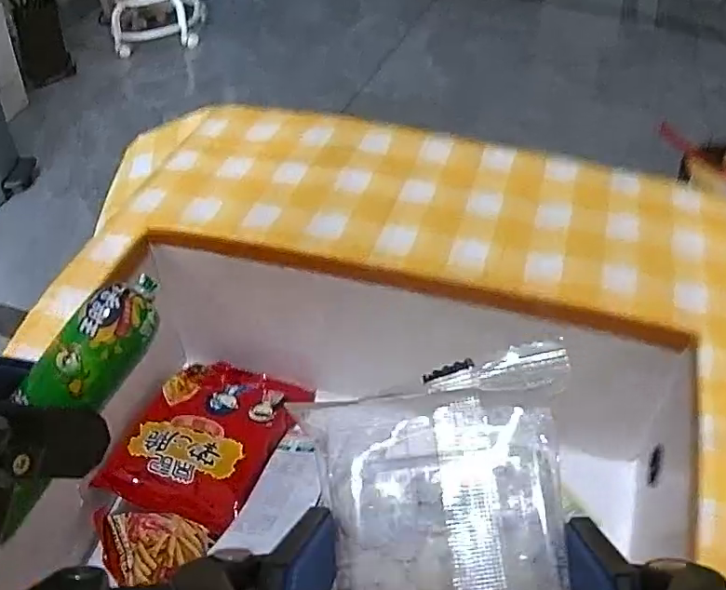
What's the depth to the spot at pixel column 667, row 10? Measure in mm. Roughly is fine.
1999
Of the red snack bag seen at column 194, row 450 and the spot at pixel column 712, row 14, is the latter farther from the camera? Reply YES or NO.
YES.
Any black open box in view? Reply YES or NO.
NO.
